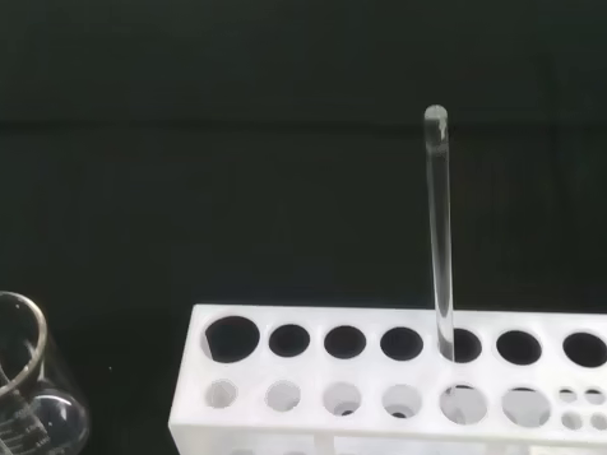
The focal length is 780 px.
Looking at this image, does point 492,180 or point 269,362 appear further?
point 492,180

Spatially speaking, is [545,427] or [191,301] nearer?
[545,427]

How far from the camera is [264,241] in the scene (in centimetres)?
55.9

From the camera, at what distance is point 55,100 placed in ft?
2.237

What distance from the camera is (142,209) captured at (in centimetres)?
58.8

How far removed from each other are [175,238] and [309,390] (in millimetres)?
225

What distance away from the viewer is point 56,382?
421 millimetres

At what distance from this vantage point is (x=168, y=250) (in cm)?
55.9

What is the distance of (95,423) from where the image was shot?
1.550 ft

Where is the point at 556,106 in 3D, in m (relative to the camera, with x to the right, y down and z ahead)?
(0.205, -0.098, 0.636)

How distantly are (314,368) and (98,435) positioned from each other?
0.161 m

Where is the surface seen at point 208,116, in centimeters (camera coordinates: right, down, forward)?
(-8.0, -9.4, 65.5)

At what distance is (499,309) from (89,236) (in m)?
0.295

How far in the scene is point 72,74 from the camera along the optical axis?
704 millimetres

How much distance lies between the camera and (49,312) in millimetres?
529

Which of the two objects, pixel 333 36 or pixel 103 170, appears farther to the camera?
pixel 333 36

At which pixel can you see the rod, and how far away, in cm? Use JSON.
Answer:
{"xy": [439, 230], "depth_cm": 31.1}

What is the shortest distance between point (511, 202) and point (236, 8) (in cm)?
34.8

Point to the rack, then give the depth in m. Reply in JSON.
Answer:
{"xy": [421, 416], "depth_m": 0.363}
